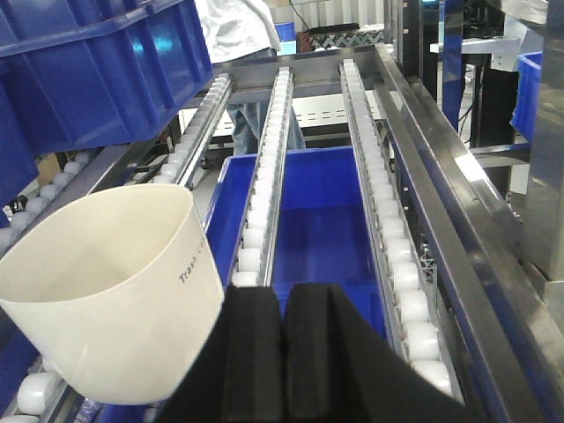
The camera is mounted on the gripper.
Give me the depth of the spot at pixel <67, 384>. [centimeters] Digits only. 34.3
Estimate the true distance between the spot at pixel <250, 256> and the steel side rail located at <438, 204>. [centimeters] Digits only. 21.9
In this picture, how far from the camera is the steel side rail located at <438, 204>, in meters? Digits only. 0.490
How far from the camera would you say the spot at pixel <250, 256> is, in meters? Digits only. 0.440
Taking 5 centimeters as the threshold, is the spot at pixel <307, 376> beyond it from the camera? Yes.
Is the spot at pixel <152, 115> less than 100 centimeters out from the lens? Yes.
